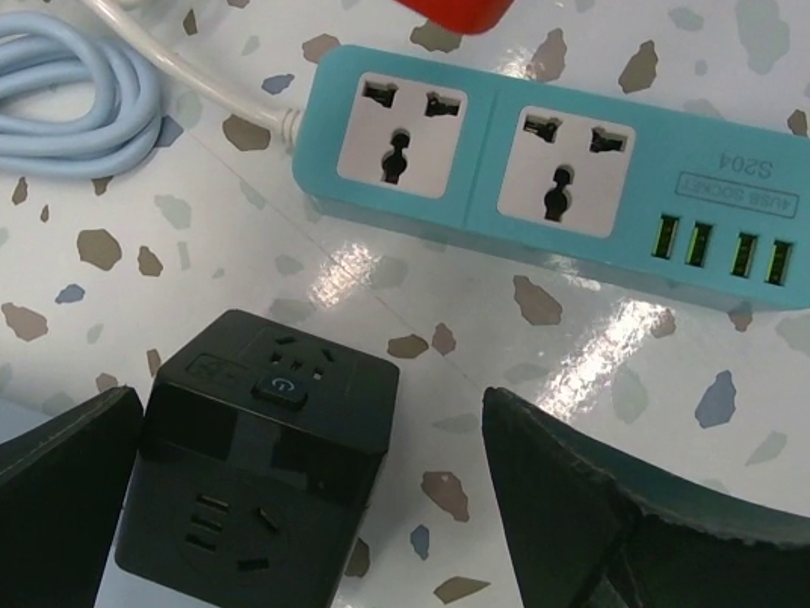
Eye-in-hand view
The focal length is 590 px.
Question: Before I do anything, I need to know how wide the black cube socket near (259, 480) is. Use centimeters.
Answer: ~5.4cm

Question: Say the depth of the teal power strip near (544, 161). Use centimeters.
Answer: ~17.3cm

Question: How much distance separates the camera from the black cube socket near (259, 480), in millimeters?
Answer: ~135mm

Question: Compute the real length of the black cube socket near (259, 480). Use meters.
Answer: ~0.079m

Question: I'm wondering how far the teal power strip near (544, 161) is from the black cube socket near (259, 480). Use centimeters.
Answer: ~12.0cm

